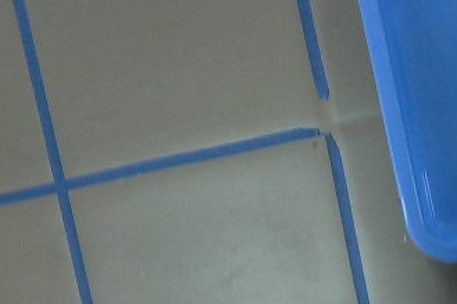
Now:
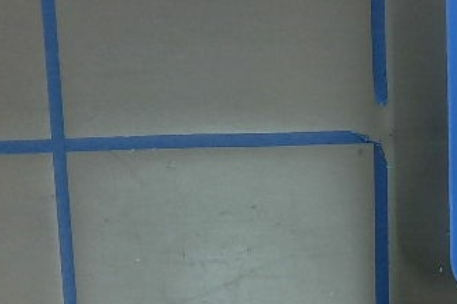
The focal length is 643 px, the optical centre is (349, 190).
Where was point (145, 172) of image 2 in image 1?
[134, 197]
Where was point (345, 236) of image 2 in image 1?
[314, 223]
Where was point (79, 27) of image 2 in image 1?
[62, 84]
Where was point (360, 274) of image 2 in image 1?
[334, 254]
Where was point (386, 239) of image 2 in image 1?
[351, 219]
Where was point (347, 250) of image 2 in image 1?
[319, 235]
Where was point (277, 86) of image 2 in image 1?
[232, 102]
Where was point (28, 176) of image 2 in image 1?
[39, 219]
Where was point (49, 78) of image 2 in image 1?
[44, 132]
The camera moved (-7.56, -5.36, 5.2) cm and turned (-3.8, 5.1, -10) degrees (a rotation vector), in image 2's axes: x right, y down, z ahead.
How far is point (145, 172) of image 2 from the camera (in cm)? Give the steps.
Match in image 1: (134, 197)
Lens distortion: small
Corrected for the turn = (134, 197) rotated by (3.8, -5.1, 10) degrees = (74, 110)
Disparity in x = 74 − 145 = -71 px
Pixels from centre = 74 − 349 = -275 px
Depth = (focal length × move right − pixels from centre × move ahead) / disparity = (643 × (-7.56) − (-275) × 5.2) / (-71) = (-4861.08 − (-1430)) / (-71) = -3431.08 / (-71) = 48.3 cm
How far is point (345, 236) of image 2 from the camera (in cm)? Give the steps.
Match in image 1: (314, 223)
Lens distortion: small
Corrected for the turn = (314, 223) rotated by (3.8, -5.1, 10) degrees = (255, 169)
Disparity in x = 255 − 345 = -90 px
Pixels from centre = 255 − 349 = -94 px
Depth = (focal length × move right − pixels from centre × move ahead) / disparity = (643 × (-7.56) − (-94) × 5.2) / (-90) = (-4861.08 − (-488.8)) / (-90) = -4372.28 / (-90) = 48.6 cm
